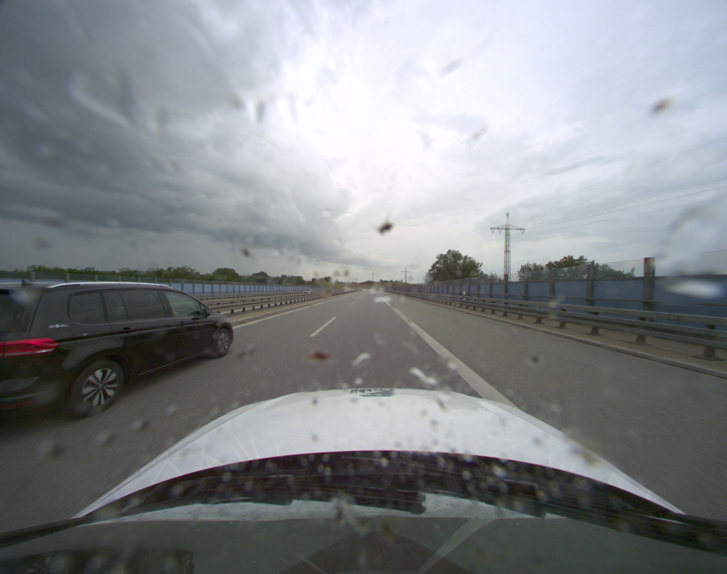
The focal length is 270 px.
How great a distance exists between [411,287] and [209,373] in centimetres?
4975

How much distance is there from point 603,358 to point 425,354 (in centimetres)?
361

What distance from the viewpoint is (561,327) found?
9.19 m

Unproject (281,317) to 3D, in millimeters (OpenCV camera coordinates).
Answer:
(-4704, 1717, 14734)

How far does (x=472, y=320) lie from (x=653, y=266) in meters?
6.13

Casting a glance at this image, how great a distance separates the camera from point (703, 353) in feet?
17.5

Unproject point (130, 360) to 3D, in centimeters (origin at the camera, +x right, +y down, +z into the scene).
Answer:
(-330, 103, 376)

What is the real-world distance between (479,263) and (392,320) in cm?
3361

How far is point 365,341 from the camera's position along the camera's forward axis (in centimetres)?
777

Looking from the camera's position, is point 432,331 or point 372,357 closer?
point 372,357

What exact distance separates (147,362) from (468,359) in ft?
18.7

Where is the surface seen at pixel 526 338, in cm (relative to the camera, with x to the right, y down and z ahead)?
(456, 152, 786)

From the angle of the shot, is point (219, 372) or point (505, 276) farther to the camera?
point (505, 276)

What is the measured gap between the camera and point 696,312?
651 cm

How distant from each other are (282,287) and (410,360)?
65914 mm

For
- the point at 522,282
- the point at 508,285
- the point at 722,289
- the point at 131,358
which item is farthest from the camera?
the point at 508,285

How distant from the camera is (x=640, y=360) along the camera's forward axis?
17.8 feet

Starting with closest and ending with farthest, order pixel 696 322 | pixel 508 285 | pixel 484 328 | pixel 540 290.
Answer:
1. pixel 696 322
2. pixel 484 328
3. pixel 540 290
4. pixel 508 285

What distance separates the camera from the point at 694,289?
6.58m

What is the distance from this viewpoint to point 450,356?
594 cm

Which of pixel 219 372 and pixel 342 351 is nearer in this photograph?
pixel 219 372

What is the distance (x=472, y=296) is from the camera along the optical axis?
21.2 m

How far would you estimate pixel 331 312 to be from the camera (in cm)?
1771
